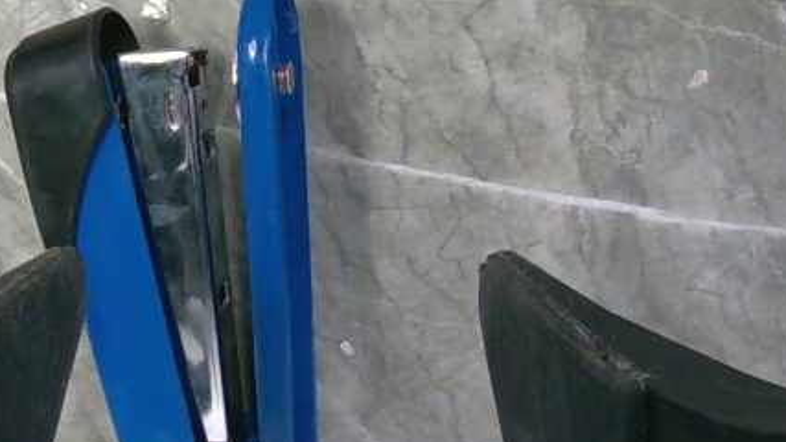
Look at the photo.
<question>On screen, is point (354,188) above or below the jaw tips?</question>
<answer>Above.</answer>
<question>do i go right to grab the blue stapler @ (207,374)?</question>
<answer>No.</answer>
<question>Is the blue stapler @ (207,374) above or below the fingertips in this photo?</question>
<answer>Below.</answer>
